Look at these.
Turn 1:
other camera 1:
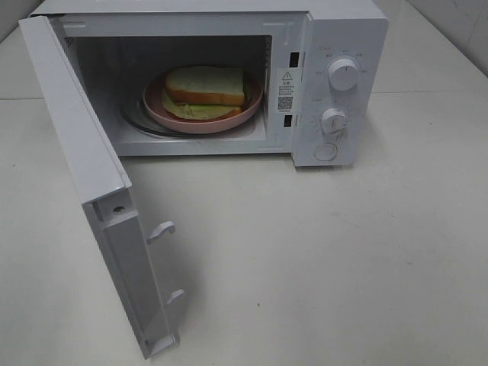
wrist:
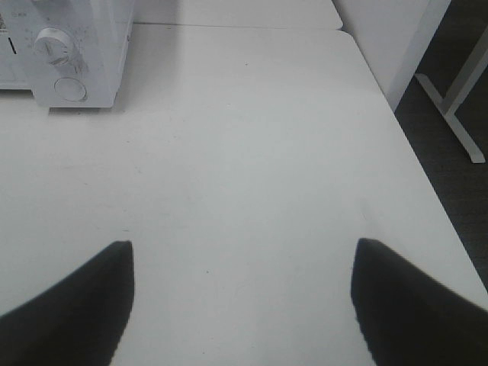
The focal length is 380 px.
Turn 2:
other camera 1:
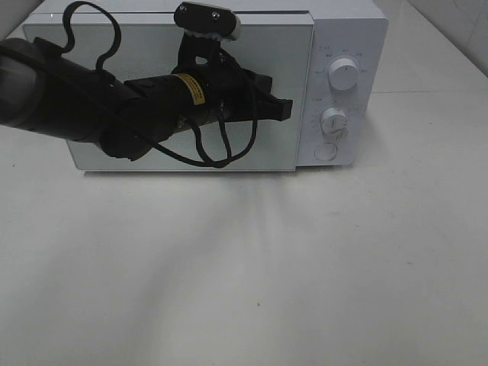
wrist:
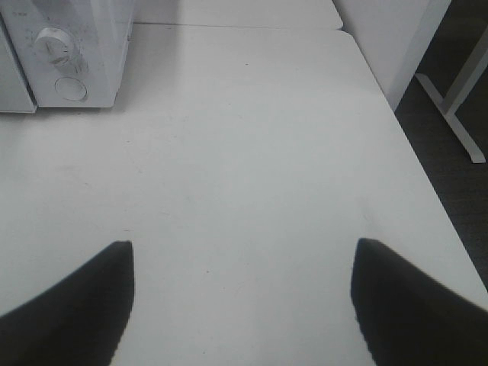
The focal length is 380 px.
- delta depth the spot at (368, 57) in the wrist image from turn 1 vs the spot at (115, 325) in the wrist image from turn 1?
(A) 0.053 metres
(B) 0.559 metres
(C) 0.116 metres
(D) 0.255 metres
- (B) 0.559 metres
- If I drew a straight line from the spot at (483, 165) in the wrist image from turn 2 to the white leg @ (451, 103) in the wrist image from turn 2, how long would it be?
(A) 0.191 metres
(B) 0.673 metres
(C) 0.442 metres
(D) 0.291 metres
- (D) 0.291 metres
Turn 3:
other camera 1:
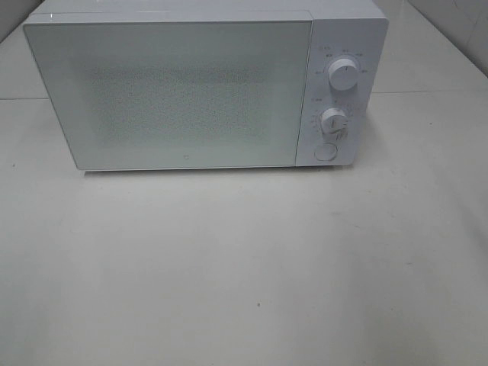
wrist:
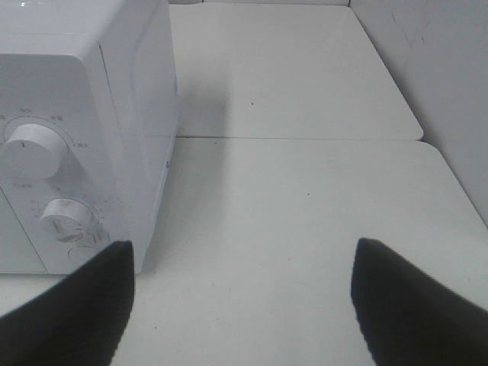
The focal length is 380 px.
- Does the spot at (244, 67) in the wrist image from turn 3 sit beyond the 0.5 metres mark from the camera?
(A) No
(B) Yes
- (B) Yes
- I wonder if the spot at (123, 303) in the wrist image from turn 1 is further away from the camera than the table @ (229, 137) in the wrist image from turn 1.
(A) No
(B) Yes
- (A) No
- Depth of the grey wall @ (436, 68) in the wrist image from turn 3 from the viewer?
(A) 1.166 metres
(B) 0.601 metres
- (B) 0.601 metres
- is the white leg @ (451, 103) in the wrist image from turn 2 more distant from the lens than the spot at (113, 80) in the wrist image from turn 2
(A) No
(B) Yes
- (B) Yes
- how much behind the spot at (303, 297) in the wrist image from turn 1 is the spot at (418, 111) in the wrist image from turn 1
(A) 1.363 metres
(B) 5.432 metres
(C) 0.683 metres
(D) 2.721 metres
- (A) 1.363 metres
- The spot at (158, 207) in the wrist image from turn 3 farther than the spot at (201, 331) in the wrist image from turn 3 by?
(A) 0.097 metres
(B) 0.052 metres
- (A) 0.097 metres
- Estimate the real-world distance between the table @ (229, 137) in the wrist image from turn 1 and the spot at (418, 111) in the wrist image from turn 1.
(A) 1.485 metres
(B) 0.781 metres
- (A) 1.485 metres
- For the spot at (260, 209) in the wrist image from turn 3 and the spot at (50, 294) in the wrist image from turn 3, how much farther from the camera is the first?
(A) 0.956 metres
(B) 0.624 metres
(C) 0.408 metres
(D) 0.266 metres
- (C) 0.408 metres
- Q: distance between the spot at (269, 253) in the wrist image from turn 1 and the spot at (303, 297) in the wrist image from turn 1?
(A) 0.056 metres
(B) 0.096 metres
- (A) 0.056 metres
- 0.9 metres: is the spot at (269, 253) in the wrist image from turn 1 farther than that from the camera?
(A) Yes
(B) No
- (B) No
